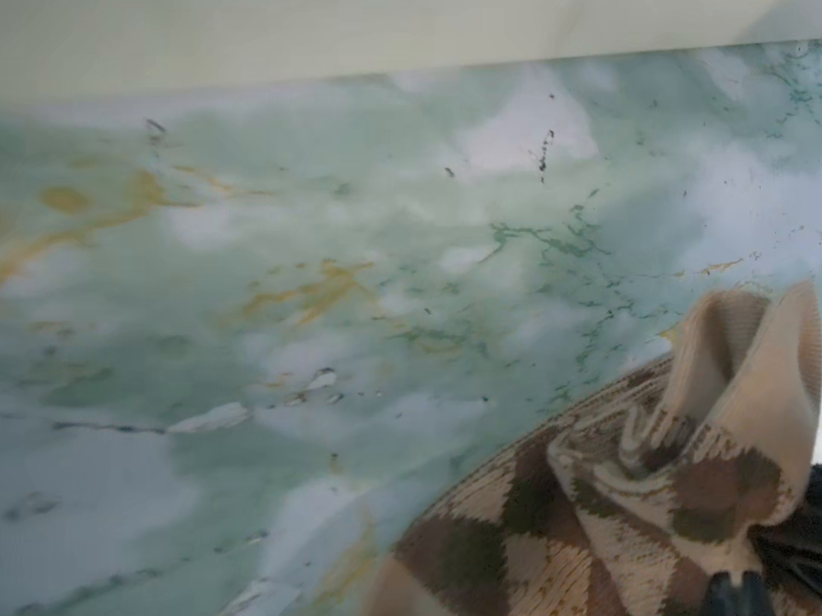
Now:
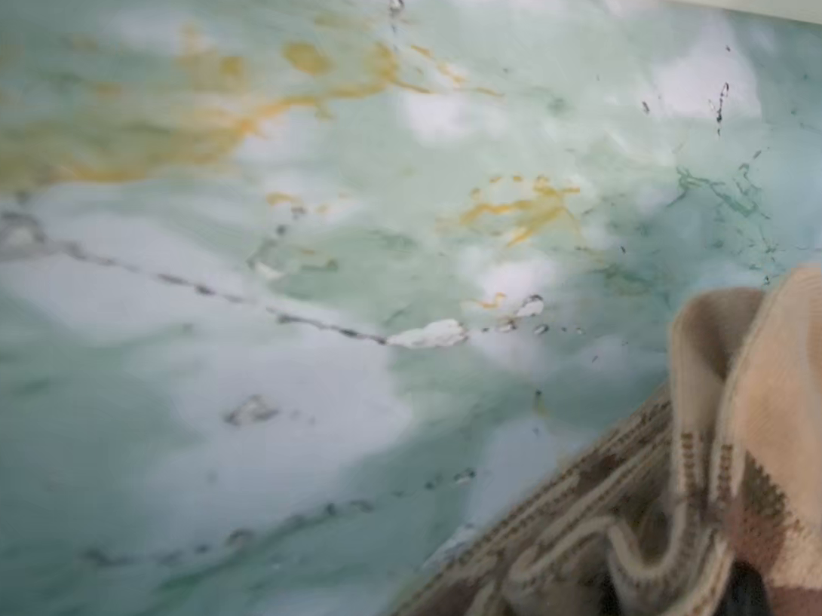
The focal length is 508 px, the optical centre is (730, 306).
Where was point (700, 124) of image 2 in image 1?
[519, 177]
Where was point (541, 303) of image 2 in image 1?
[334, 374]
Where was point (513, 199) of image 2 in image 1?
[297, 285]
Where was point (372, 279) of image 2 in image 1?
[147, 379]
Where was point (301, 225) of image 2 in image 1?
[69, 344]
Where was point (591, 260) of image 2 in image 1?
[390, 326]
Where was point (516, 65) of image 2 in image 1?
[294, 162]
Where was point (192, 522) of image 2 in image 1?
out of view
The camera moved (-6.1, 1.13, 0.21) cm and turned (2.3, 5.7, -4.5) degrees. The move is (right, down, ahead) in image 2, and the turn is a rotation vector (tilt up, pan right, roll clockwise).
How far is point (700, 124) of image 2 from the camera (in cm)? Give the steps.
Same point in image 1: (519, 177)
Lens distortion: small, but non-square pixels can throw off triangulation
Depth: about 13.1 cm
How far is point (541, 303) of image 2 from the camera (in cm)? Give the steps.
Same point in image 1: (334, 374)
Lens distortion: small
Without the rotation = (334, 374) rotated by (-2.3, -5.7, 4.5) degrees = (238, 366)
Disparity in x = 238 - 541 = -303 px
Pixels from centre = 238 - 730 = -492 px
Depth = (focal length * move right - pixels from centre * move ahead) / disparity = (508 * (-6.1) - (-492) * 0.21) / (-303) = (-3098.8 - (-103.32)) / (-303) = -2995.48 / (-303) = 9.9 cm
